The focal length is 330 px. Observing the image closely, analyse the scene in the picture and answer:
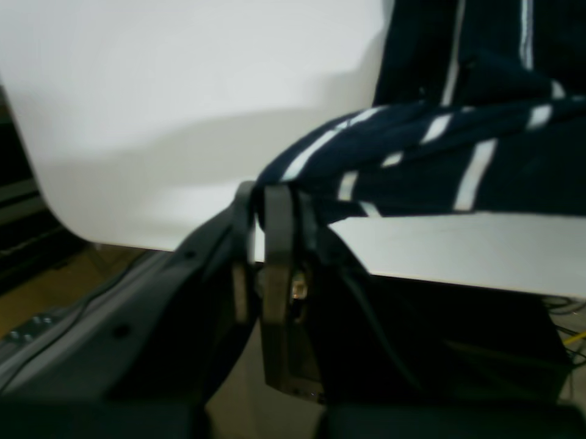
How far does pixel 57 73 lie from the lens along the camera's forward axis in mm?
214

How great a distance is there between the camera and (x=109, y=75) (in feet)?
0.66

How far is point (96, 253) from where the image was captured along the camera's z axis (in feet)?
5.02

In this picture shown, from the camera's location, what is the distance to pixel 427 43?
13.7cm

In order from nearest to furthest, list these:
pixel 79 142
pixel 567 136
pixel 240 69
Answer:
pixel 567 136, pixel 240 69, pixel 79 142

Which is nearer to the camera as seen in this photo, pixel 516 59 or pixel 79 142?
pixel 516 59

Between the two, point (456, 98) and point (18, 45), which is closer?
point (456, 98)

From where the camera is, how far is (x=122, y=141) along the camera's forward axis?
216mm

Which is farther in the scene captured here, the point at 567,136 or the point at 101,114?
the point at 101,114

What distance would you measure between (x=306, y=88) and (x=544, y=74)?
0.09 m

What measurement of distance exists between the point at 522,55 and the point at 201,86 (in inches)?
5.76

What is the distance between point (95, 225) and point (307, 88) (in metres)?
0.21

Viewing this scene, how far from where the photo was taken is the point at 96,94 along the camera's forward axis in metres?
0.21

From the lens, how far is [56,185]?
0.26 meters

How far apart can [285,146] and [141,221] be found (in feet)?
0.43

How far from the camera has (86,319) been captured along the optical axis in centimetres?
48.2

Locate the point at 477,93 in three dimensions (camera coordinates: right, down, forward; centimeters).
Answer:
(7.2, -4.9, 13.5)

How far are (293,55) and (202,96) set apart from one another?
58 mm

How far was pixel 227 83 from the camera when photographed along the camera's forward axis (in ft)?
0.57

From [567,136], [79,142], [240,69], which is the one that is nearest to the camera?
[567,136]

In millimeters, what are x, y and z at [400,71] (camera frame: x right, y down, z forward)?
(45, -62, 144)

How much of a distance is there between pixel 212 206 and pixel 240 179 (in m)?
0.03

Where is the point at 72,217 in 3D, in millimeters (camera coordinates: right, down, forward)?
(-186, -2, 266)
